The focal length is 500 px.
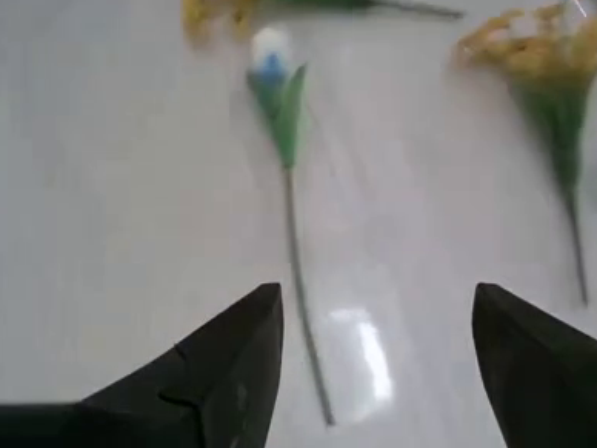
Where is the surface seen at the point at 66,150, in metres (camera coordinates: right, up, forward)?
(-0.189, 0.060, 0.417)

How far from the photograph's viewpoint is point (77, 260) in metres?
0.378

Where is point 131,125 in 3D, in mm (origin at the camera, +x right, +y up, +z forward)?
(-142, 84, 432)

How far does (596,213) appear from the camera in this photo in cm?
42.8

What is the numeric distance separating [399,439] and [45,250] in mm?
291

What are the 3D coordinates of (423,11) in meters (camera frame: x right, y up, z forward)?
(0.135, 0.227, 0.519)

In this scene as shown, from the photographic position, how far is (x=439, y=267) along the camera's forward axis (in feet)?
1.298

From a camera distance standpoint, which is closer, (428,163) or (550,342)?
(550,342)

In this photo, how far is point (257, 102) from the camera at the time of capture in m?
0.452

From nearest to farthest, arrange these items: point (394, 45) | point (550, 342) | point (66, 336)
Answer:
point (550, 342)
point (66, 336)
point (394, 45)

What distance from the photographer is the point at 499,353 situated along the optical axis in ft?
0.290

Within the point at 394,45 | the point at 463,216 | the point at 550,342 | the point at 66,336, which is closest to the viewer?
the point at 550,342

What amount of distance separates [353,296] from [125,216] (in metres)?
0.188

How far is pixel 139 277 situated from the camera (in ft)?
1.234

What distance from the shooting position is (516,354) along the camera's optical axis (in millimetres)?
82

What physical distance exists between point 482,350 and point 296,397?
0.886 ft

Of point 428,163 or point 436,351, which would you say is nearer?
point 436,351

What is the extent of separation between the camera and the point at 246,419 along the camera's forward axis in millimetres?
79

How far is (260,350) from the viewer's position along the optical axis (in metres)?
0.084

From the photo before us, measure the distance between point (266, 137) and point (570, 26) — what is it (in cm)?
36.9

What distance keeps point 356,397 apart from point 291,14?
1.219 feet

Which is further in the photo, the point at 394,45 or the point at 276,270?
the point at 394,45
